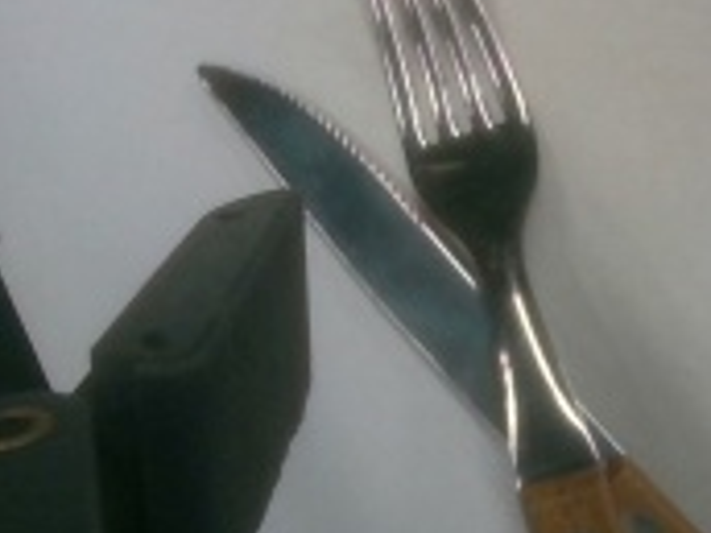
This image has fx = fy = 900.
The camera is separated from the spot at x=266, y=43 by 182 millimetres.
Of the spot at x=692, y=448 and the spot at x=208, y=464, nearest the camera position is the spot at x=208, y=464.
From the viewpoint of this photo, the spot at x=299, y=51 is 180 millimetres away.
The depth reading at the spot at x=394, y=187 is 168 millimetres.
